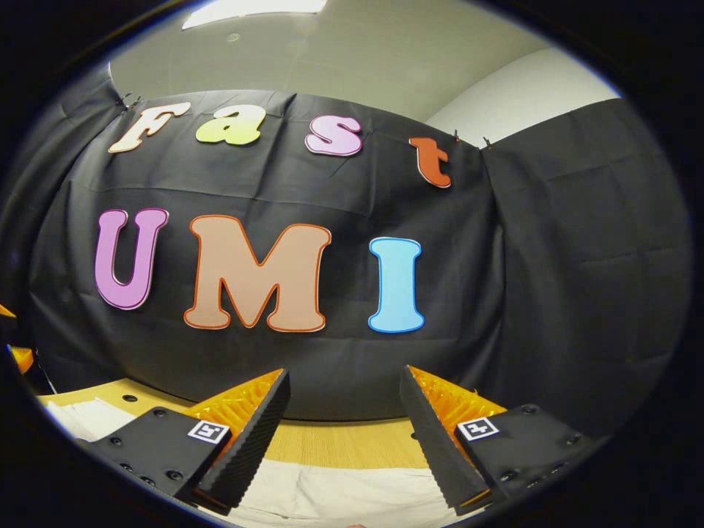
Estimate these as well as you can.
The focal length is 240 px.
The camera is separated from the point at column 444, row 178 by 833 millimeters.
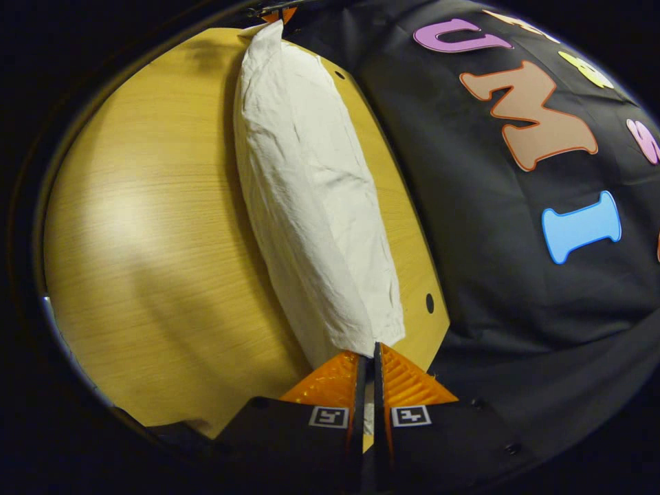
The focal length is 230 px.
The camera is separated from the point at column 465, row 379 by 542 millimeters.
